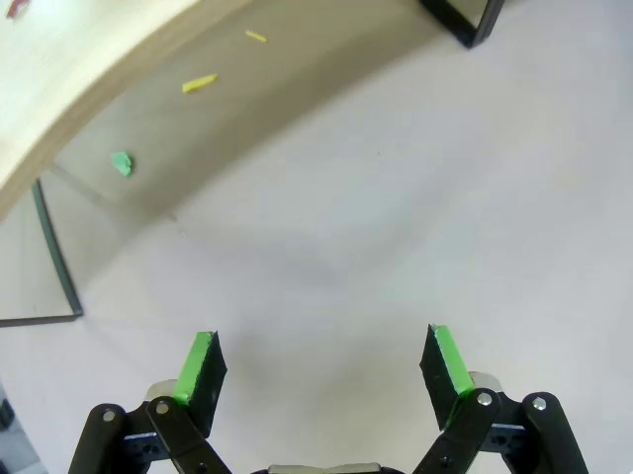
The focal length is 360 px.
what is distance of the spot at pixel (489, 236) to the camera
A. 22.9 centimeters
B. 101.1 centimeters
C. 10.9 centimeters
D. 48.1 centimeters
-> A.
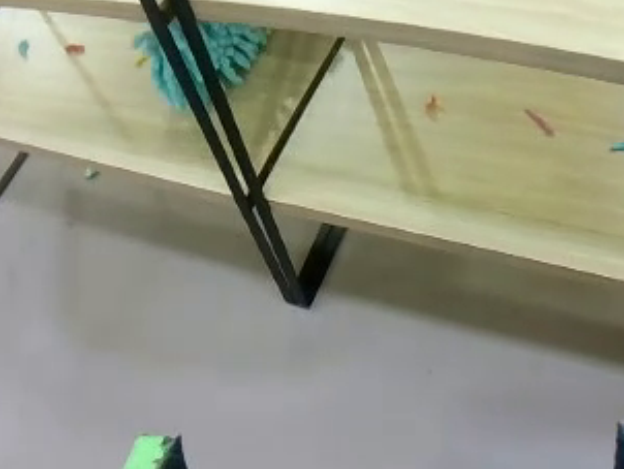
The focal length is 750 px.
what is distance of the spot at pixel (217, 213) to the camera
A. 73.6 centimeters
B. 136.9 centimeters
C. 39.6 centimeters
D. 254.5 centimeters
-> A.
